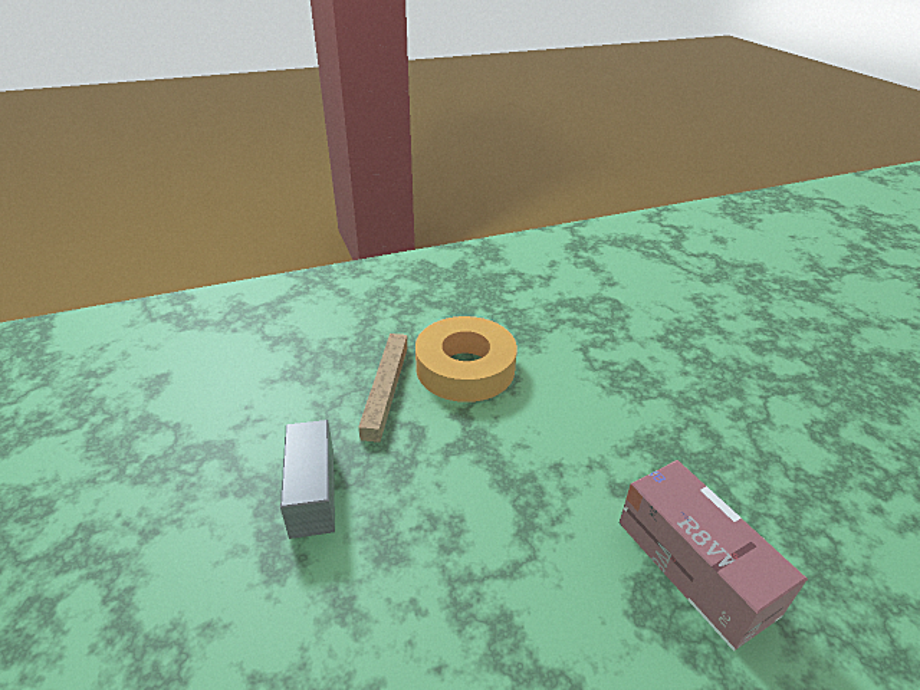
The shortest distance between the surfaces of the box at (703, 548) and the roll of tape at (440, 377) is 11.2 centimetres.
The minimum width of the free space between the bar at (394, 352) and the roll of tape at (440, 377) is 0.9 centimetres.
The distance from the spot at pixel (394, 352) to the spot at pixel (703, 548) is 22.0 centimetres.
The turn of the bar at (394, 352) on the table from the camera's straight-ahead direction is 6 deg.
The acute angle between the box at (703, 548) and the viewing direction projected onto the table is 30 deg.
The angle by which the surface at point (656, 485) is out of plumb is 90 deg.
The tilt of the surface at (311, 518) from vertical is 0 deg.
